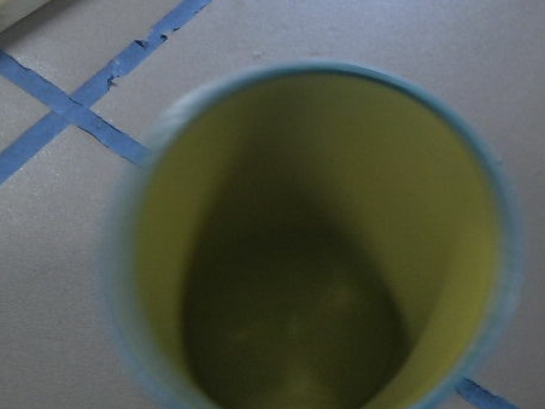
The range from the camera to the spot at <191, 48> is 25.7 cm.
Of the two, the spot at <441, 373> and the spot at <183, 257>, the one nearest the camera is the spot at <441, 373>.
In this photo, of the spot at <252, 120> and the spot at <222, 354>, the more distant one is the spot at <222, 354>.
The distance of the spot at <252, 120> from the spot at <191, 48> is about 12.6 cm.
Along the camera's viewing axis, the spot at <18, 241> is 19.9 cm out.
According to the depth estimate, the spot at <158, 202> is 14.5 cm from the camera.
